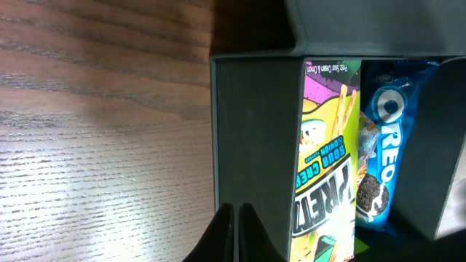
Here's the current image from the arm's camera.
(1) How far is the Pocky box located at (324,207) laterally from where the fingertips are?
a) right: 0.058m b) left: 0.058m
Solution: a)
(2) Give the horizontal offset in the image from the fingertips to the blue Oreo pack.
a) right: 0.142m b) left: 0.142m
Solution: a)
